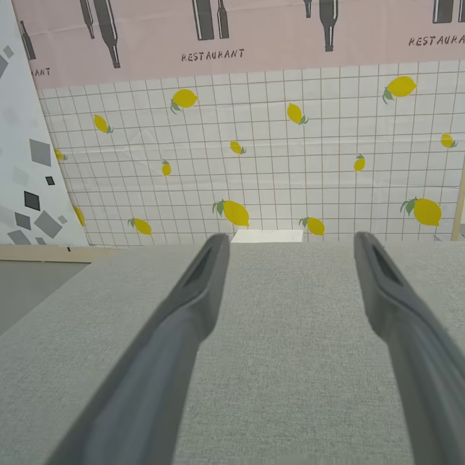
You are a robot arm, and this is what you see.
> the lemon-print grid, width
(Unit: cm)
46.7
> Compute the real length of the lemon-print grid. (Unit: cm)
125.8
> please estimate depth for the lemon-print grid
(Unit: cm)
97.7
